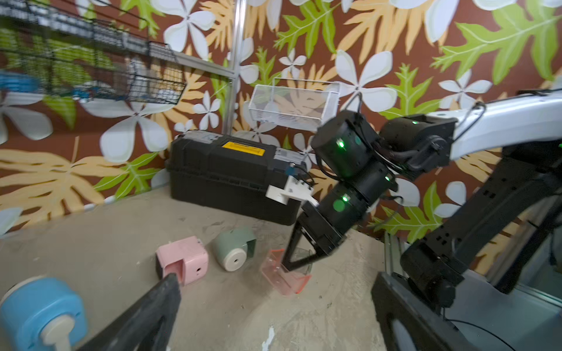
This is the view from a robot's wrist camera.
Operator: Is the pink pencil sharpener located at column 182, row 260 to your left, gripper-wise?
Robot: Yes
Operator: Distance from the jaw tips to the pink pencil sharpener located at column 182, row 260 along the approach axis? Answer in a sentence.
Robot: In the pointing direction, the distance still to close between the jaws and the pink pencil sharpener located at column 182, row 260 is 18.9cm.
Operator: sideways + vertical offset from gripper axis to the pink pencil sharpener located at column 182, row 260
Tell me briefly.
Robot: Shift 17.5cm left and 20.8cm down.
